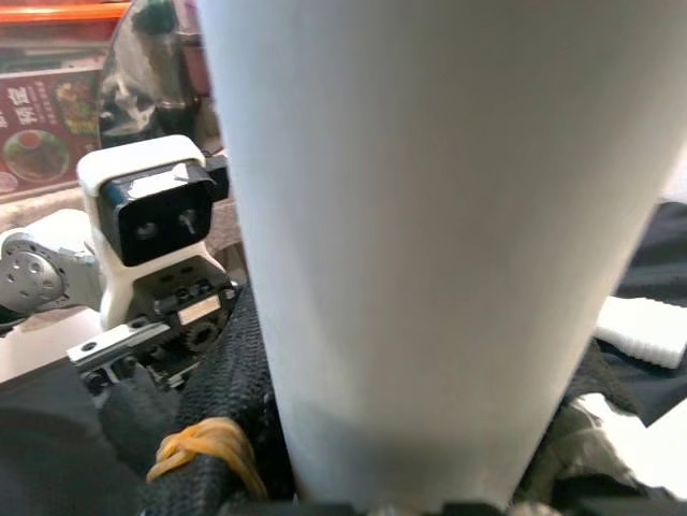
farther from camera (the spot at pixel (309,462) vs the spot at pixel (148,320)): the spot at pixel (148,320)
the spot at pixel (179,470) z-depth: 0.063 meters
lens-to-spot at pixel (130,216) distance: 0.162 meters
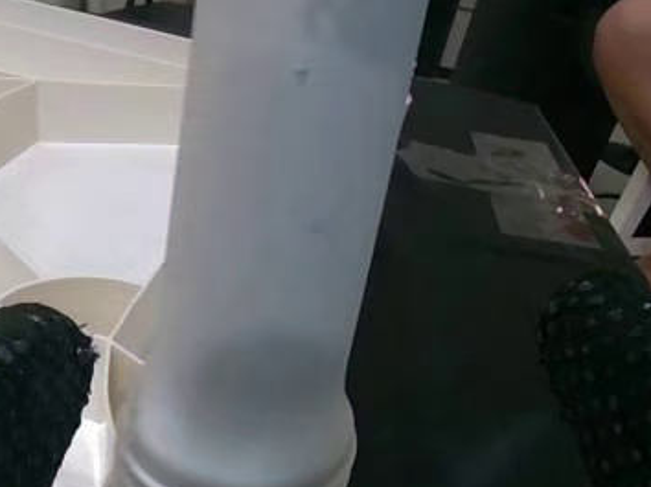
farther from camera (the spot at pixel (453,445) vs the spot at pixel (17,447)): the spot at pixel (453,445)
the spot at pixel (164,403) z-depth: 0.151 meters
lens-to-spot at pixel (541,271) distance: 0.430 meters
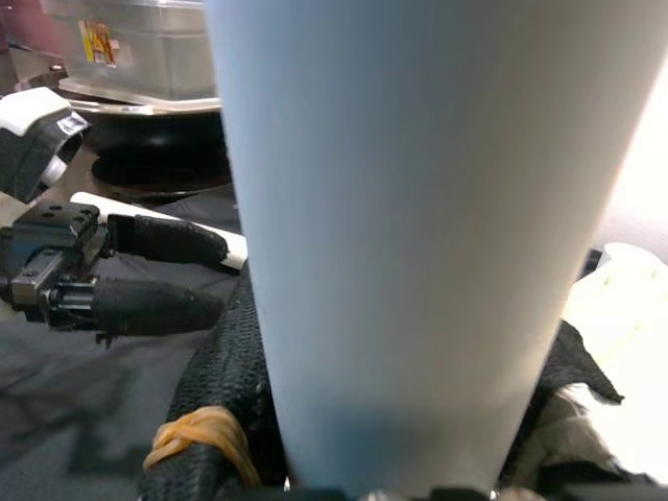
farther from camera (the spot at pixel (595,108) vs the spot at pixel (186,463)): the spot at pixel (186,463)
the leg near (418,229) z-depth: 0.044 meters
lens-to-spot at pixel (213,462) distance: 0.060 meters
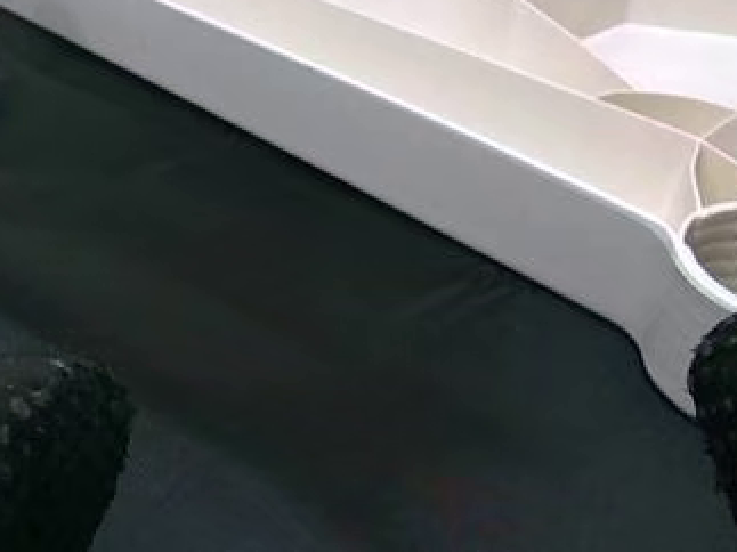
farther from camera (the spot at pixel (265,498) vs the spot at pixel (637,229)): the spot at pixel (637,229)
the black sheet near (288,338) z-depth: 0.244 meters
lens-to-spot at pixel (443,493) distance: 0.202 meters
